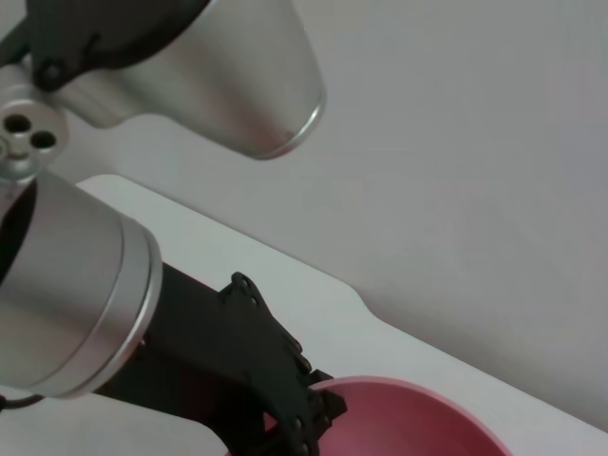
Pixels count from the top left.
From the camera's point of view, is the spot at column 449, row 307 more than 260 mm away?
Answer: yes
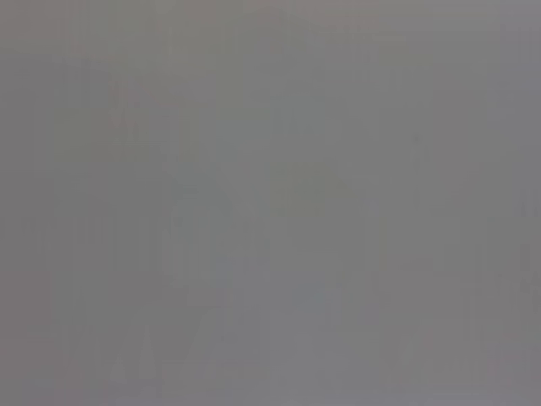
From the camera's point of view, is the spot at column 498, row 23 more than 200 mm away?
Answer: yes
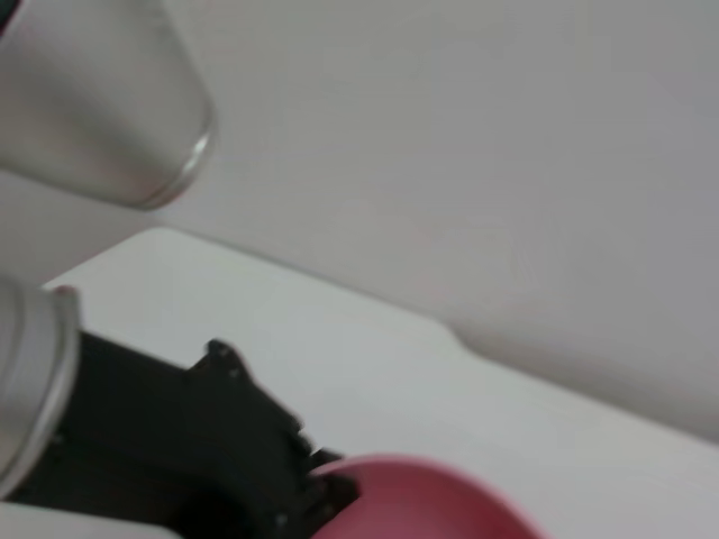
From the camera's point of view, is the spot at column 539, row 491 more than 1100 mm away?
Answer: no
